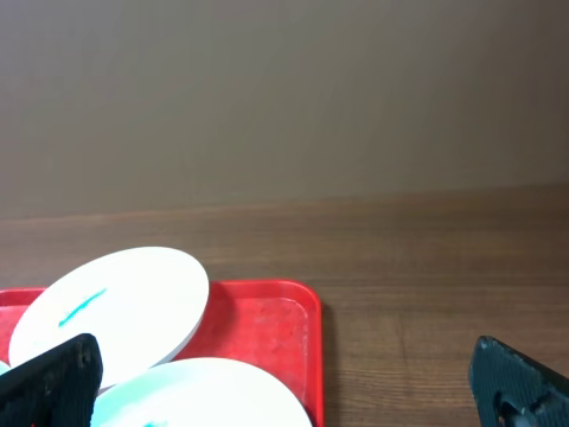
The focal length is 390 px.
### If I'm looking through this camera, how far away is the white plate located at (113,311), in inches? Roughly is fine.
16 in

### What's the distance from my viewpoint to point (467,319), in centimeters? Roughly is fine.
35 cm

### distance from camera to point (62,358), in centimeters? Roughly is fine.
8 cm

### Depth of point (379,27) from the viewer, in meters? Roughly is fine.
0.50 m

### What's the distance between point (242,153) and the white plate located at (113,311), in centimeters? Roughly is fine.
30 cm

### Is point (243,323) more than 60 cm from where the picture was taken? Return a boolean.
false

